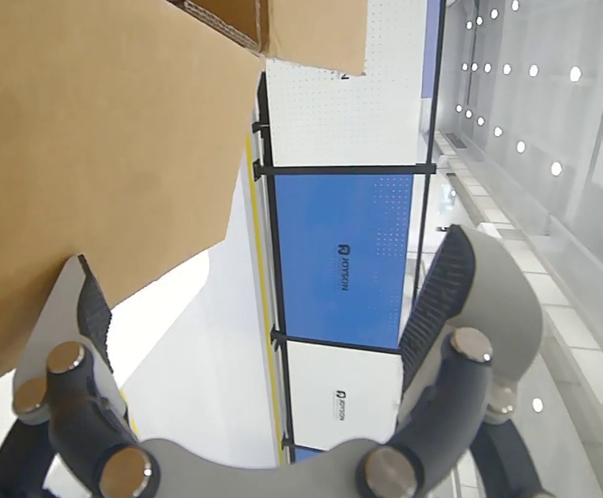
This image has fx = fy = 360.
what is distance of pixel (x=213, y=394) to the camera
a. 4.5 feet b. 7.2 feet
b
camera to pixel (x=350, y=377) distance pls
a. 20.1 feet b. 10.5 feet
b
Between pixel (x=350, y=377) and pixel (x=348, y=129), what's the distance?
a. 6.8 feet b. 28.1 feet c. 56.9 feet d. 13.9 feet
a
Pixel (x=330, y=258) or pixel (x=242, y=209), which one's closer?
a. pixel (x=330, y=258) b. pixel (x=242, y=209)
b
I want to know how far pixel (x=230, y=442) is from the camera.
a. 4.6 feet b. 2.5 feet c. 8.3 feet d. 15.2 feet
c
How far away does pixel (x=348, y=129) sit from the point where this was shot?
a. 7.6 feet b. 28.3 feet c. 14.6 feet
a
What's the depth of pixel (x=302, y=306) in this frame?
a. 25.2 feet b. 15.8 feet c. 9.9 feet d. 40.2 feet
c
